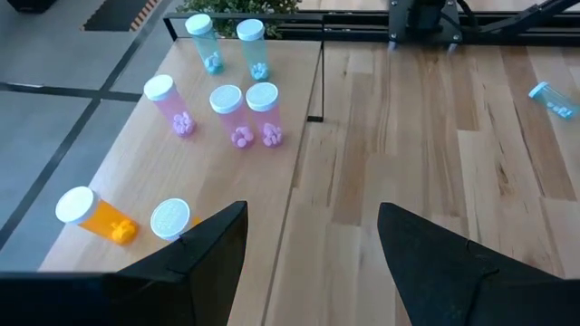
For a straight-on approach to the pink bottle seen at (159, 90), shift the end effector 12.6 cm left and 3.0 cm up.
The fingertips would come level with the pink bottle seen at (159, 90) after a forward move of 16.7 cm.
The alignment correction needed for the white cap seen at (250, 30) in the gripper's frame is 5.1 cm left and 8.2 cm up.
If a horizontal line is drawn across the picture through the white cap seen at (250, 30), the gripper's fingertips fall below it.
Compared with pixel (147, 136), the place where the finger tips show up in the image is lower.
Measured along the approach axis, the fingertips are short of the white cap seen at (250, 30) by 21.4 cm.
